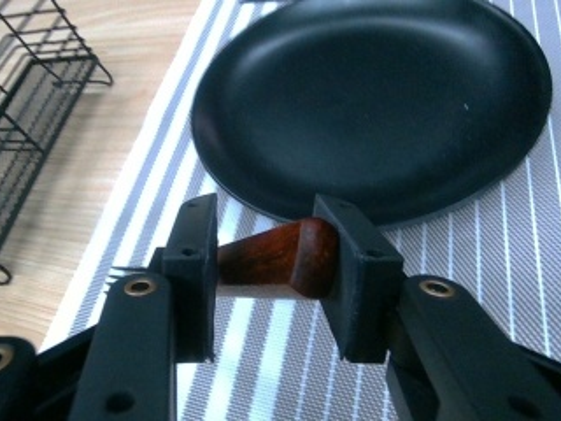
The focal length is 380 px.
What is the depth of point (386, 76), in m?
0.26
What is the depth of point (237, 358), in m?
0.20
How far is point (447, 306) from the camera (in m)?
0.07
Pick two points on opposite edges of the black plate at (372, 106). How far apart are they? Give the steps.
True size ≈ 20.7 cm
Edges: (190, 113), (547, 113)
Apparent size = 547 - 190 = 357 px
